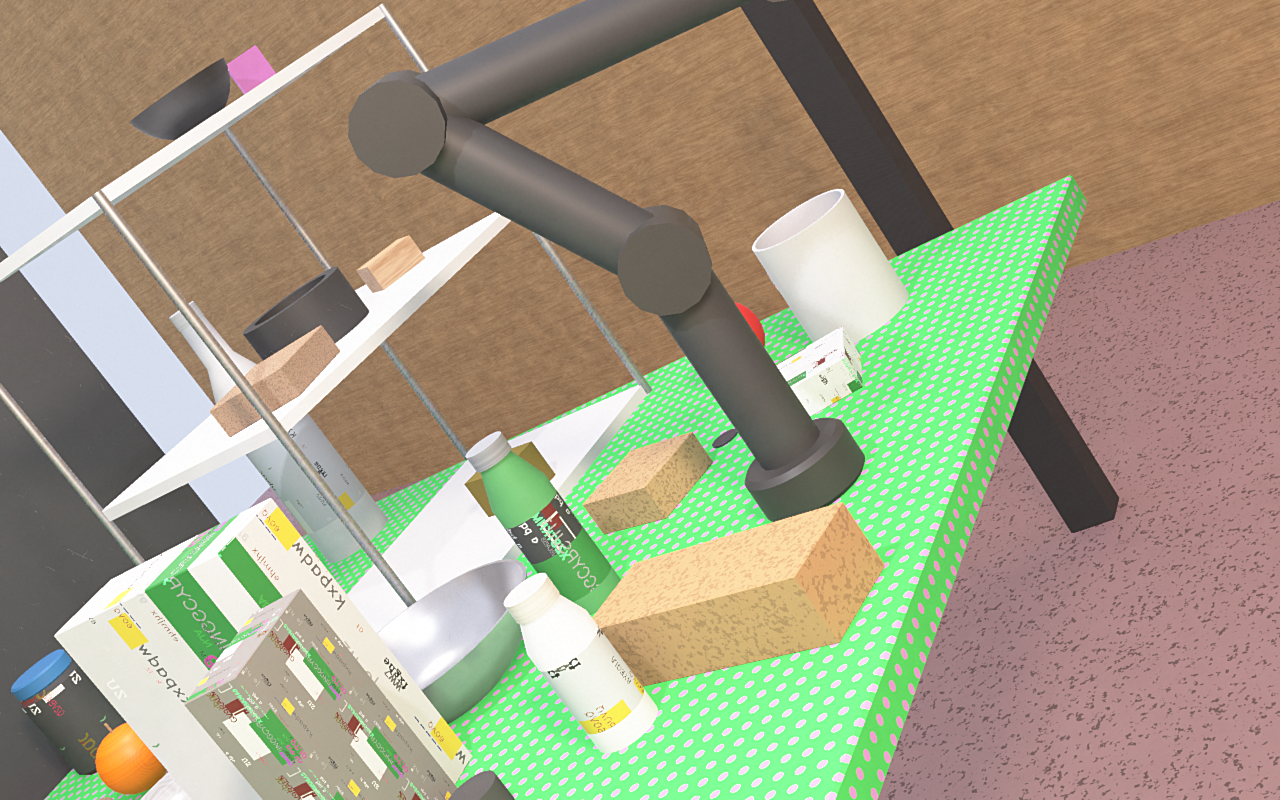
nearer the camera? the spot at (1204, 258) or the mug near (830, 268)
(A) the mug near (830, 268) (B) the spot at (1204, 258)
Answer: (A) the mug near (830, 268)
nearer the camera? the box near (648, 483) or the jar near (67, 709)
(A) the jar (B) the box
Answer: (B) the box
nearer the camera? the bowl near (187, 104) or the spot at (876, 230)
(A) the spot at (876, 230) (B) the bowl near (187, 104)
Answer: (B) the bowl near (187, 104)
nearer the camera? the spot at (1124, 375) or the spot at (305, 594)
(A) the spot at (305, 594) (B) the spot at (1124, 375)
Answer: (A) the spot at (305, 594)
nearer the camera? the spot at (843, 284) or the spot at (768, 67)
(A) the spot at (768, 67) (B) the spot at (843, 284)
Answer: (B) the spot at (843, 284)
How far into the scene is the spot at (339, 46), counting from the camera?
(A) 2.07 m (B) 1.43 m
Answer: (B) 1.43 m
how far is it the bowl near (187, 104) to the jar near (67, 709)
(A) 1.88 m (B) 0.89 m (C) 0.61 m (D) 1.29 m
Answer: (C) 0.61 m
